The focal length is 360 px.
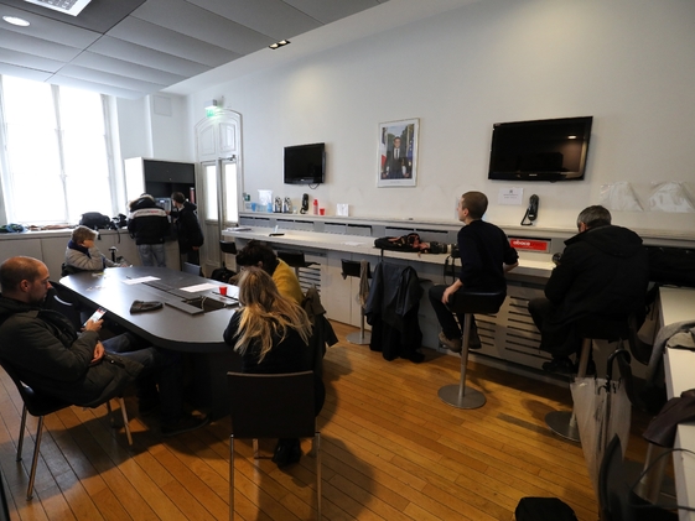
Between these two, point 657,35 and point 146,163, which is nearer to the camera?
point 657,35

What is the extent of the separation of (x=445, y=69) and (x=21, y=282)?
145 inches

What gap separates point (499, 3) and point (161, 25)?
9.74ft

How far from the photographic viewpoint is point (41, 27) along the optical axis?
3.31 m

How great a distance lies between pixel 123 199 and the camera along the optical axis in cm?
653

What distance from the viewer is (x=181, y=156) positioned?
6.96 m

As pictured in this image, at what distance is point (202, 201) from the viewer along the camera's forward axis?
22.5 feet

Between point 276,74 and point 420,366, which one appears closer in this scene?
point 420,366

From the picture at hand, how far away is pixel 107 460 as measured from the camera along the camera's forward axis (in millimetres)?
2085

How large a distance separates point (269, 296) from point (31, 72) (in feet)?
17.1

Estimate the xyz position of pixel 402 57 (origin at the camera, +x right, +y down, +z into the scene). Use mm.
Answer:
(585, -2171, 3873)

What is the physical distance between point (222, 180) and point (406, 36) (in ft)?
12.9

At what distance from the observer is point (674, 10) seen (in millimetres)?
2477

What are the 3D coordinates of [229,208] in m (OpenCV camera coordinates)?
(-2.05, -0.91, 6.42)

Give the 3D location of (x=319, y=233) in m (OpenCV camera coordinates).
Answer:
(-0.37, -0.36, 4.76)

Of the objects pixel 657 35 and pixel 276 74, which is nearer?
pixel 657 35

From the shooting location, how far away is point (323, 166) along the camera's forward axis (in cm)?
473

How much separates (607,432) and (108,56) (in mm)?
5276

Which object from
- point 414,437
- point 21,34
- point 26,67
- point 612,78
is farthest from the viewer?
point 26,67

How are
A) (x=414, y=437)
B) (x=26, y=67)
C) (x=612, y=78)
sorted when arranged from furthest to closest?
(x=26, y=67)
(x=612, y=78)
(x=414, y=437)

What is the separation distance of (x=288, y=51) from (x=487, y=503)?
5022 millimetres

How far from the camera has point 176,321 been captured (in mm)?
2202

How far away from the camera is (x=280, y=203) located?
5367mm
